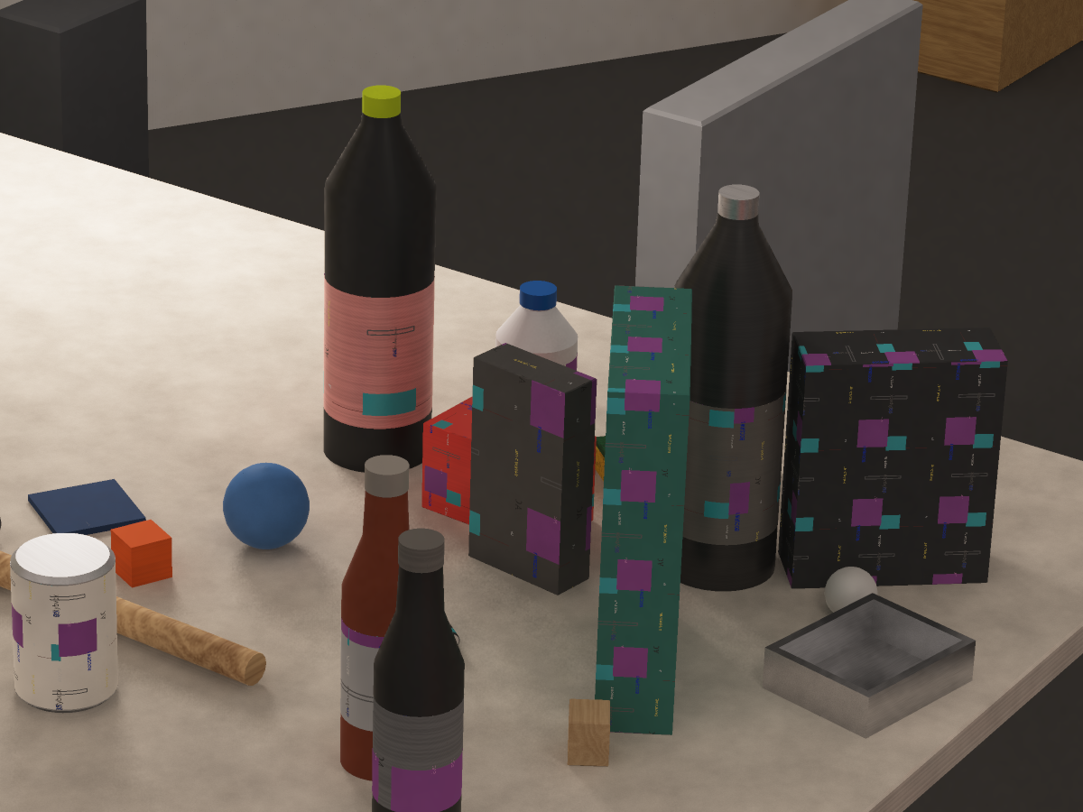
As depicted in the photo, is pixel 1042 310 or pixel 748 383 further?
pixel 1042 310

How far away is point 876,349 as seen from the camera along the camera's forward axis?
2.843 metres

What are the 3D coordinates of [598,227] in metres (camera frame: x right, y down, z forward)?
(0.081, -0.252, 5.355)

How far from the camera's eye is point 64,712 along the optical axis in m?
2.699

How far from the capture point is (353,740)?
2.623 metres

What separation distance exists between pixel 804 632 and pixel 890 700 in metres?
0.095

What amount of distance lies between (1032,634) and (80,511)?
2.440 ft

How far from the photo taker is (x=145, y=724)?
268.9 centimetres

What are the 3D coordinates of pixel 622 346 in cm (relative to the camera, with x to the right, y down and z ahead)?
(5.6, -4.1, 264.5)

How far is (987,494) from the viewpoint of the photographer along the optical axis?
2882 millimetres

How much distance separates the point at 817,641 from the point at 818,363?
20.8 centimetres

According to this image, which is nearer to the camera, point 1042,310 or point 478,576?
point 478,576

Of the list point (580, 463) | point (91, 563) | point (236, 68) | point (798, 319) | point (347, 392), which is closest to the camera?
point (91, 563)

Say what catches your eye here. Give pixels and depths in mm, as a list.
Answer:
- ball [848, 587]: 2835 mm
- tray [868, 665]: 2790 mm

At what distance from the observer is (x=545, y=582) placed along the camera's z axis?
288.2cm

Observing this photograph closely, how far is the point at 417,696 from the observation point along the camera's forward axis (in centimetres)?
247.8

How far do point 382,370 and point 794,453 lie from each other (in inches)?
13.95

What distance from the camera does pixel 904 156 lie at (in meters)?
4.400
